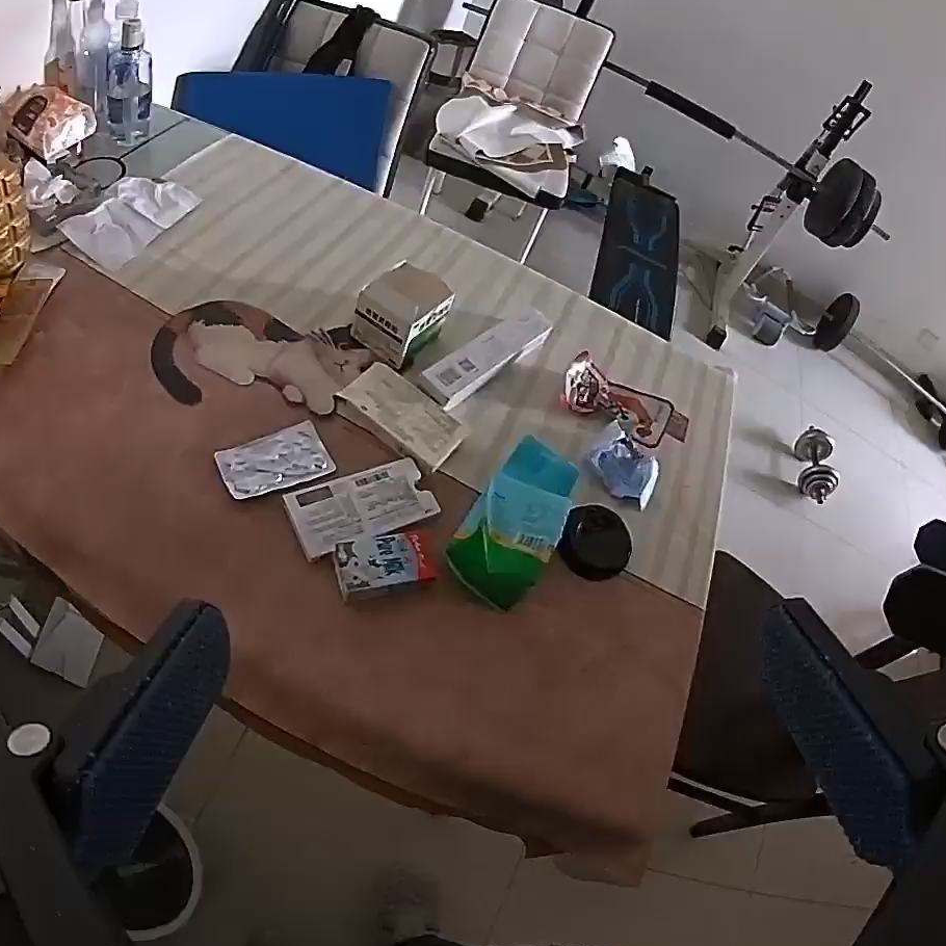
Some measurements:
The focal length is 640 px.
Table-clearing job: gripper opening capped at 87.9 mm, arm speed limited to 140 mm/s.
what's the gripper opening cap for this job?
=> The gripper opening is capped at 87.9 mm.
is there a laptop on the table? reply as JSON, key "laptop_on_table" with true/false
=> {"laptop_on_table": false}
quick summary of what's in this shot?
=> A table with a brown and striped cat-print cover holds small boxes, wrappers and bottles, with chairs and weightlifting gear in the room behind it.
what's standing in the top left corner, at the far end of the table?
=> a group of clear bottles
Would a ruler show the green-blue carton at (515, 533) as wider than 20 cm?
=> nope
